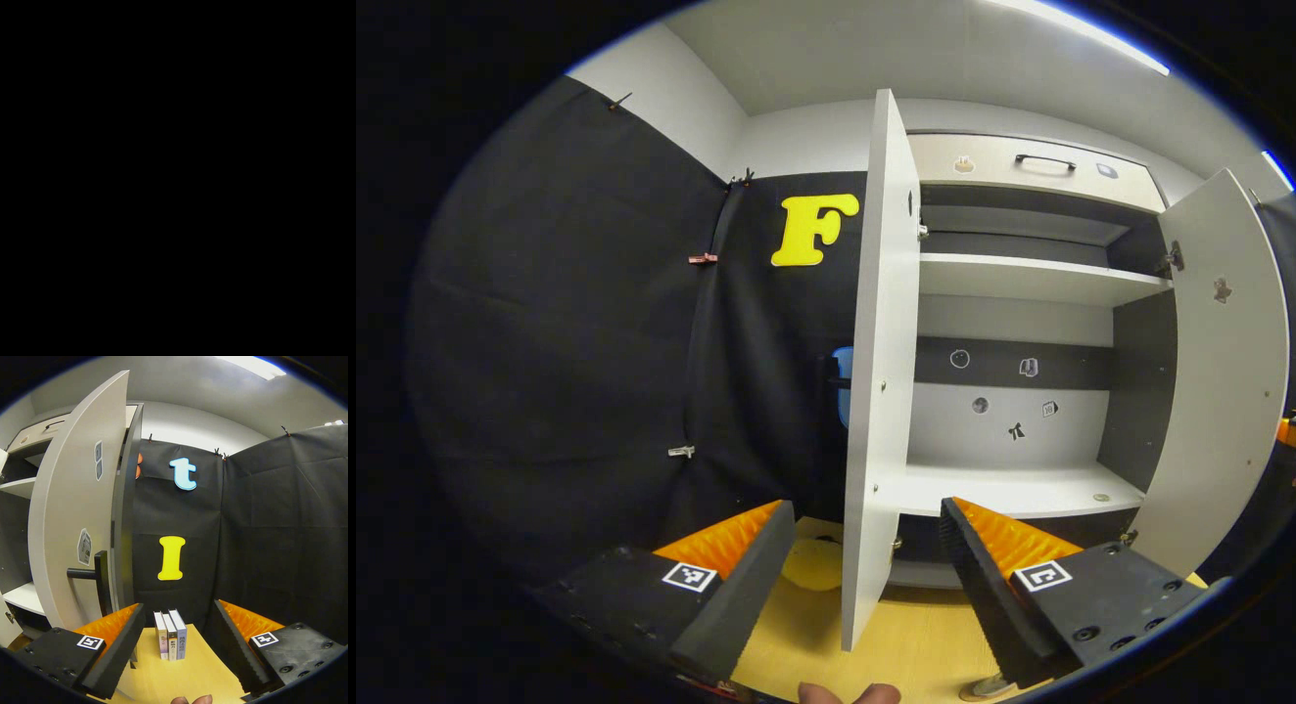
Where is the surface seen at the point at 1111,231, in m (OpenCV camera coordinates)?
(0.615, -0.315, 0.423)

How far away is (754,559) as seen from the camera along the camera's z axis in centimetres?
8.9

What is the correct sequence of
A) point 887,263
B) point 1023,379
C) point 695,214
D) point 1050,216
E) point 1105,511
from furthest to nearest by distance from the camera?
point 695,214, point 1023,379, point 1050,216, point 1105,511, point 887,263

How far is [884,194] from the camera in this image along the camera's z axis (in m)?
0.218

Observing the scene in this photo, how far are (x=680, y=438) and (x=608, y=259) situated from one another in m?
0.658

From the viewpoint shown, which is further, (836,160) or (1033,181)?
(836,160)

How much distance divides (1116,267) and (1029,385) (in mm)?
410

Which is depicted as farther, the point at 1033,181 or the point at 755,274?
the point at 755,274

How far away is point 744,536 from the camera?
0.355 feet

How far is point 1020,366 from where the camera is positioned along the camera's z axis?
62.4 cm

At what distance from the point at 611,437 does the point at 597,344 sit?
0.274 meters

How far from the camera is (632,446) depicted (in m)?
0.729

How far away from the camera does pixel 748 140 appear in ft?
4.226

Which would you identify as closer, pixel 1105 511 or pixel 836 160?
pixel 1105 511

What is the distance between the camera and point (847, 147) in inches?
42.25

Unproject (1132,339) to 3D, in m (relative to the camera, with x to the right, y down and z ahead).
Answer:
(0.659, -0.034, 0.437)

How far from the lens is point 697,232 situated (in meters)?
0.959

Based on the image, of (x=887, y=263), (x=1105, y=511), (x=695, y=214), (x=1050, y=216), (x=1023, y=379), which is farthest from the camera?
(x=695, y=214)

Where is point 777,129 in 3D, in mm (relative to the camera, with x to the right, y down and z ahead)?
(-320, -1349, 1266)

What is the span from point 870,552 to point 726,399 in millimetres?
855

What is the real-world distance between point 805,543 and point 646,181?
1.252m

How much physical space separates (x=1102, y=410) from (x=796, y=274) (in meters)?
1.006

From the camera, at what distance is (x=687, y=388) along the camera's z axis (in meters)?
0.963
